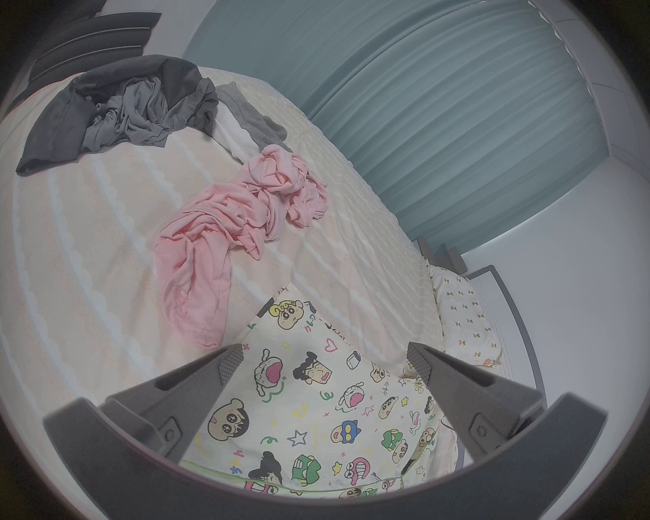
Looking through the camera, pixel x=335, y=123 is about 101.9 cm away.
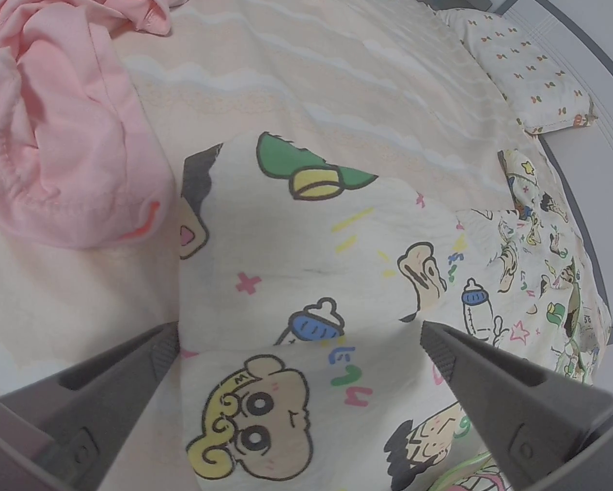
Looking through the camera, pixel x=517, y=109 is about 54.9 cm away.
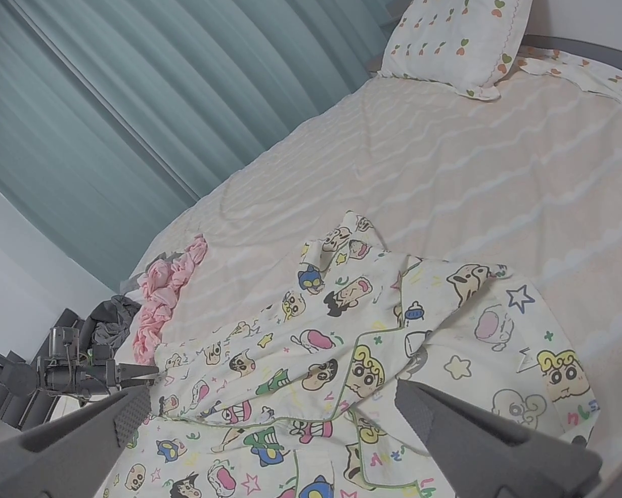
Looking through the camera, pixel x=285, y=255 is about 47.0 cm away.
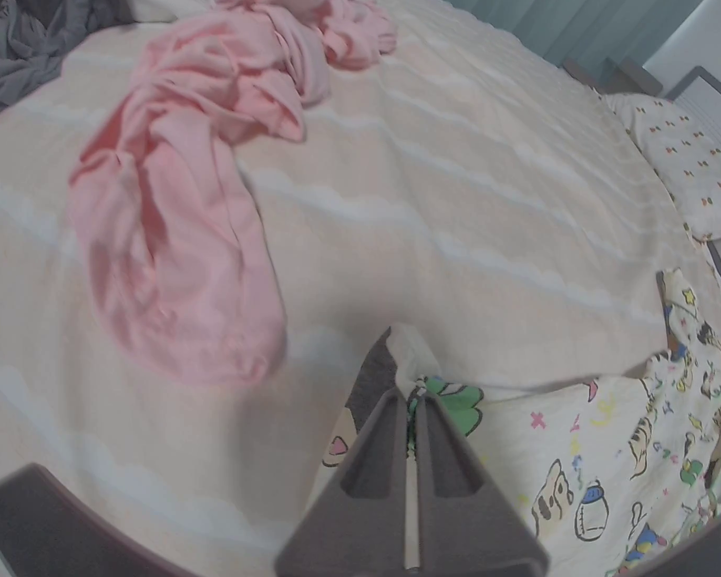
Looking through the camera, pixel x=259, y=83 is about 12.9 cm away.
